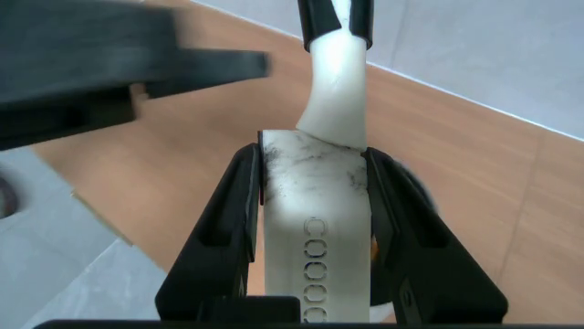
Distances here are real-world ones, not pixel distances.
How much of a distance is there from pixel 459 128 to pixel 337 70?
0.566 metres

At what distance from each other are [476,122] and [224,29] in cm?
69.5

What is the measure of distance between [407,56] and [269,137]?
23.05 inches

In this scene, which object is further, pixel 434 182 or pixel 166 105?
pixel 166 105

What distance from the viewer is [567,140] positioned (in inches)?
20.83

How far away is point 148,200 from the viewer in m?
0.508

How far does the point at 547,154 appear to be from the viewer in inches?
20.92

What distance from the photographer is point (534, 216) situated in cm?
46.4

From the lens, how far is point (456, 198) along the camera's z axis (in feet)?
1.593

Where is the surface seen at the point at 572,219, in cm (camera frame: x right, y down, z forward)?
(44.0, 8.6, 46.0)

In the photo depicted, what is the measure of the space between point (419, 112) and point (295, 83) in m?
0.287

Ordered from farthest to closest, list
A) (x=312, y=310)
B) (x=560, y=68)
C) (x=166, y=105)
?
(x=166, y=105)
(x=560, y=68)
(x=312, y=310)

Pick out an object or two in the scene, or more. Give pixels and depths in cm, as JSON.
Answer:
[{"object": "white spatula", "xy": [333, 69], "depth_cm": 11.8}]

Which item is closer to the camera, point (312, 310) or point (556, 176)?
point (312, 310)

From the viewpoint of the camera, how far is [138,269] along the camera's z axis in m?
1.303

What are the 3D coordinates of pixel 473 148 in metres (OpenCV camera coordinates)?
(0.342, -0.031, 0.554)

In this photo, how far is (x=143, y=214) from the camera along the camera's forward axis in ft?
1.608

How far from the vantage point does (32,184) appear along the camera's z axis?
2.956 ft
